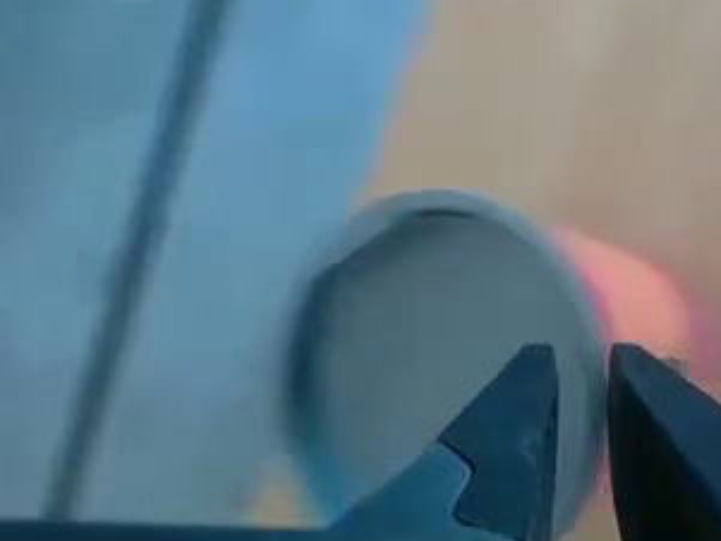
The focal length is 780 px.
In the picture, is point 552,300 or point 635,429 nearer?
point 635,429

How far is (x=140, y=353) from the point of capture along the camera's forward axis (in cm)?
160.3

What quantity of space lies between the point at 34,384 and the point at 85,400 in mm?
167

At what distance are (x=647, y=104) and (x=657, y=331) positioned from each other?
0.193 ft

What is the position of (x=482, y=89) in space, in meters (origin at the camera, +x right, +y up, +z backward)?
(0.034, 0.051, -0.215)

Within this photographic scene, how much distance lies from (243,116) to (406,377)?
140.4 cm

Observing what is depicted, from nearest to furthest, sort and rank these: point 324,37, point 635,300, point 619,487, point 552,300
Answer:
point 619,487
point 552,300
point 635,300
point 324,37

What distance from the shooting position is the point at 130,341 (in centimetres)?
162.4

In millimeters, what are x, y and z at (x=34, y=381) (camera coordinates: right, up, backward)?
(-671, -232, -1788)

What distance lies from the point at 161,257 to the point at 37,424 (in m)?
0.486

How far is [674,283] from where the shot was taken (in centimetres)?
18.0

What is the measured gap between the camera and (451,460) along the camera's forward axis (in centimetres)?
7.0

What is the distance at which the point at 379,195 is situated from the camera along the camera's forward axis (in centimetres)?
23.3

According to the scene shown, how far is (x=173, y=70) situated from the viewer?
160.8cm

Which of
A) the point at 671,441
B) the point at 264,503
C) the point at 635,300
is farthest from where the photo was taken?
the point at 264,503

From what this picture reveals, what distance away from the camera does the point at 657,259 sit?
0.600 ft

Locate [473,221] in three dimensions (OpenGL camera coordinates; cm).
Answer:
(1.9, 0.8, -12.7)

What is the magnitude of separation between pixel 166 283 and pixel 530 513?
1561 millimetres

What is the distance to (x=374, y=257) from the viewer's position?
0.137 metres

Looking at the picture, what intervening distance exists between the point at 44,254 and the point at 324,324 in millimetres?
1781

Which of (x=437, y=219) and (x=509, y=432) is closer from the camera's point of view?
(x=509, y=432)

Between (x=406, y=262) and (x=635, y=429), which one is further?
(x=406, y=262)

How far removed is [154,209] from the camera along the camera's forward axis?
1.610 meters
